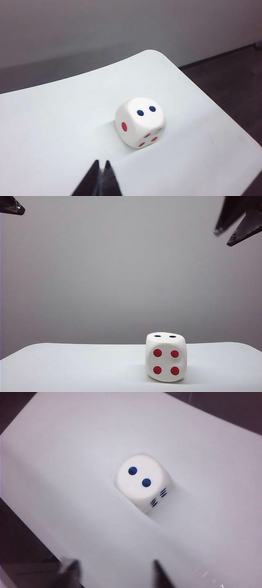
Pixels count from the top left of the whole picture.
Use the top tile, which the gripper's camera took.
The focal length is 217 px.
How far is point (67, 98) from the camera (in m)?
0.518
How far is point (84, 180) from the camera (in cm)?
8.3
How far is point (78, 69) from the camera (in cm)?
110.1
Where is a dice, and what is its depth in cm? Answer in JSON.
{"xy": [141, 121], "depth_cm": 42.2}
